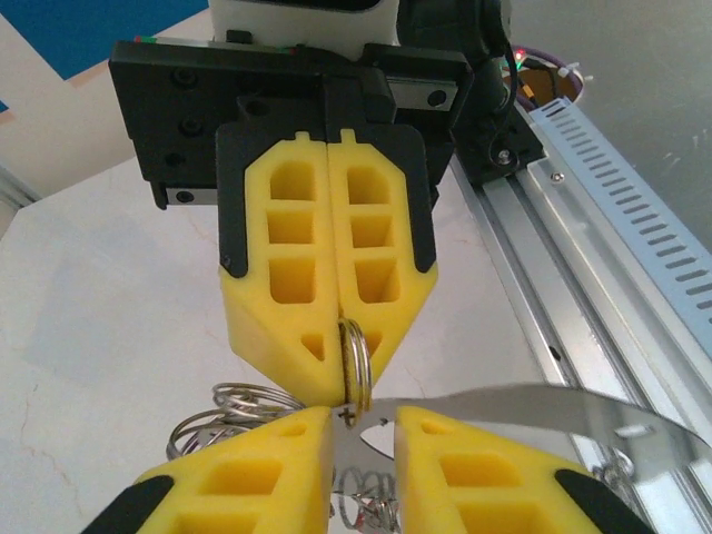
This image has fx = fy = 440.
Operator: what is distance between pixel (x=8, y=427) and pixel (x=364, y=367)
[A] 51 centimetres
[B] 108 centimetres
Robot: [A] 51 centimetres
Operator: what is distance between pixel (x=195, y=168) and pixel (x=653, y=187)
[A] 17 centimetres
[B] 34 centimetres
Robot: [B] 34 centimetres
Operator: what is distance between pixel (x=283, y=359) and pixel (x=638, y=85)
[A] 32 centimetres
[B] 45 centimetres
Robot: [B] 45 centimetres
Operator: distance camera pixel (x=638, y=85)
[A] 64 centimetres
[B] 101 centimetres
[C] 40 centimetres
[D] 25 centimetres
Robot: [C] 40 centimetres
Operator: Depth to pixel (x=0, y=415), please.
[A] 13 centimetres
[B] 24 centimetres
[C] 45 centimetres
Robot: [C] 45 centimetres
Operator: Which has the larger depth value, pixel (x=653, y=187) or pixel (x=8, y=427)?
[A] pixel (x=653, y=187)
[B] pixel (x=8, y=427)
Robot: [B] pixel (x=8, y=427)
Operator: What distance separates pixel (x=195, y=168) from the camera?
[A] 35 centimetres
[B] 57 centimetres
[C] 13 centimetres
[D] 22 centimetres
Robot: [C] 13 centimetres
Operator: What's the distance to pixel (x=364, y=367) from the camera position?
[A] 9 centimetres
[B] 2 centimetres
[C] 4 centimetres
Robot: [A] 9 centimetres
